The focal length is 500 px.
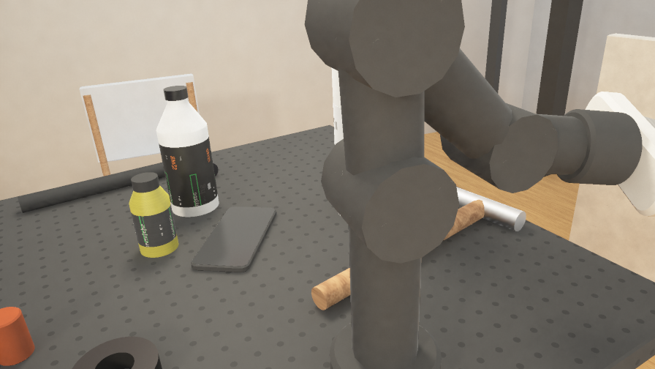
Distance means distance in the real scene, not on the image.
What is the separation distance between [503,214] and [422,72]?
0.40m

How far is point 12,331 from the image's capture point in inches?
17.31

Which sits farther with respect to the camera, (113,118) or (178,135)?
(113,118)

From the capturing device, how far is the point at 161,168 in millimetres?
810

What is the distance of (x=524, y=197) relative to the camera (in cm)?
273.0

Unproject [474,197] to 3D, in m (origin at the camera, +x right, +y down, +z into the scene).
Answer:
(0.194, 0.017, 0.656)

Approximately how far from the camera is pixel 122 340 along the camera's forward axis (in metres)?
0.45

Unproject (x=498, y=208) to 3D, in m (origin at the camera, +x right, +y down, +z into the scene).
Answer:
(0.217, 0.030, 0.628)

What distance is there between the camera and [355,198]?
30.9 cm

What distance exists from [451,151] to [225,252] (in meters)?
0.29

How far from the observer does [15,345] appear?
1.459ft

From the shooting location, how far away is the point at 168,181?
0.69m

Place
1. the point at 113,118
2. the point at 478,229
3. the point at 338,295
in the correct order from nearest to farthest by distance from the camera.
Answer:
the point at 338,295 < the point at 478,229 < the point at 113,118

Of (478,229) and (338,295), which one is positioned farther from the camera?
(478,229)

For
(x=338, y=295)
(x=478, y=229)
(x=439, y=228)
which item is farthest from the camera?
(x=478, y=229)

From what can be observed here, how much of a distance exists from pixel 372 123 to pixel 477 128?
0.368ft

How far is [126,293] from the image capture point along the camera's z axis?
0.54 metres

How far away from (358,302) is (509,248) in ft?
0.97

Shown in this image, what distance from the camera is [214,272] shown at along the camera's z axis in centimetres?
57.0

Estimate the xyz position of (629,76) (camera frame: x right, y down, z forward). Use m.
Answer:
(1.022, -0.365, 1.676)

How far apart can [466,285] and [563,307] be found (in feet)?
0.31

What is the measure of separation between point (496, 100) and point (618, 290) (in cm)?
28.0

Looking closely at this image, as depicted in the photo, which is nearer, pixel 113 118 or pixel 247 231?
pixel 247 231
